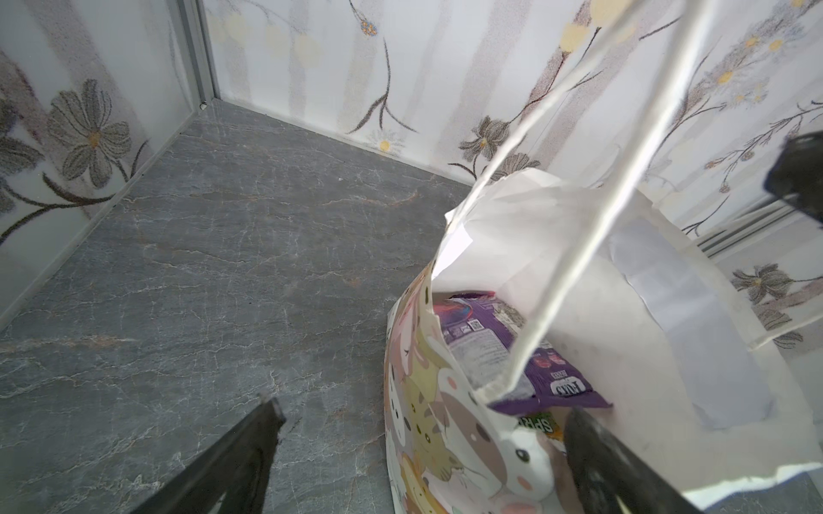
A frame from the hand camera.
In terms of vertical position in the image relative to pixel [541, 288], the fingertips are further down.
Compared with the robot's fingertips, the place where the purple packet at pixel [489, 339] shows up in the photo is higher.
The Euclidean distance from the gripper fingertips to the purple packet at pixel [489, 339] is 17.0 cm.
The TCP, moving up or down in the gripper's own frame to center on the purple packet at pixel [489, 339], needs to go 8.7 cm down.
